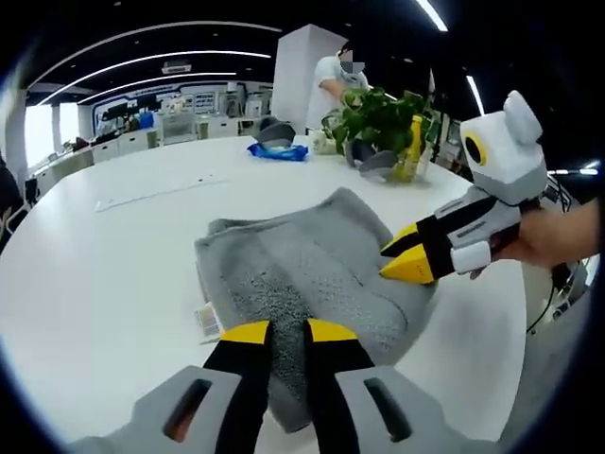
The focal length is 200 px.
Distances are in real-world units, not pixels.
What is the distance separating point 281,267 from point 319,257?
33 mm

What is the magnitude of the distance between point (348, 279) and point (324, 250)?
0.04m

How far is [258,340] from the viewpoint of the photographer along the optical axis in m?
0.09

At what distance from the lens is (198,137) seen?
215.3 centimetres

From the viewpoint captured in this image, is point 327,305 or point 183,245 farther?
point 183,245

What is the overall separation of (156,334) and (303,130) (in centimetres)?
308.3

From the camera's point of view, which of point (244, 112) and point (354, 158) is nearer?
point (354, 158)

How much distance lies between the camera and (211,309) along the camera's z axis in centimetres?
13.7

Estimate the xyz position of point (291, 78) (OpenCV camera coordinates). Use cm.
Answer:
(-8.1, -254.0, 267.5)

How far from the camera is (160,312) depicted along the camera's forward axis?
127 mm

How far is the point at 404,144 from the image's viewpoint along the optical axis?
1.490 feet

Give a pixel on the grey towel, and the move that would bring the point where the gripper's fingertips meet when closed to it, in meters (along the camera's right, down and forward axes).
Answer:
(302, 274), offset (0.007, -0.018, 0.022)

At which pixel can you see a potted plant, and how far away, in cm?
(384, 118), 47.1 cm

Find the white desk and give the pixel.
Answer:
(104,274)

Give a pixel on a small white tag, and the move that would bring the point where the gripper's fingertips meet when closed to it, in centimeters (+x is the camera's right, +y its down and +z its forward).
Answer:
[209,323], offset (-6.3, 1.9, 0.5)

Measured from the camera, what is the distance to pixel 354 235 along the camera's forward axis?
0.20m

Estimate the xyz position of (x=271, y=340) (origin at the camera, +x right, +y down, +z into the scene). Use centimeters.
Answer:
(-1.4, 6.1, 9.9)

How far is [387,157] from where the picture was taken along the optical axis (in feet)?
1.46

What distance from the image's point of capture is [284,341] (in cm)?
10.4

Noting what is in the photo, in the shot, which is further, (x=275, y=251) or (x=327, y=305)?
(x=275, y=251)

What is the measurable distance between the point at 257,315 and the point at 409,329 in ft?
0.41

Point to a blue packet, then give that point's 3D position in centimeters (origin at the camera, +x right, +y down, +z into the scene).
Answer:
(277, 151), at (-5.4, -22.1, 53.6)
